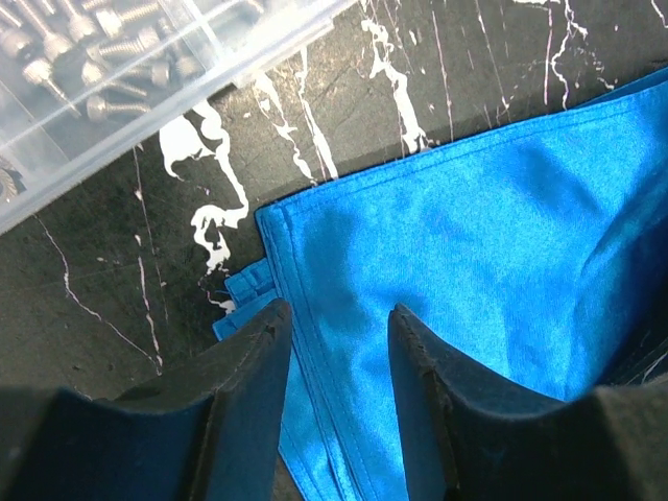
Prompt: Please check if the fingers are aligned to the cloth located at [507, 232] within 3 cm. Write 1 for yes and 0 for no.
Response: 0

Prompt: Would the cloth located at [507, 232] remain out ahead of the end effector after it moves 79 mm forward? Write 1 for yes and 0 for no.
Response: 0

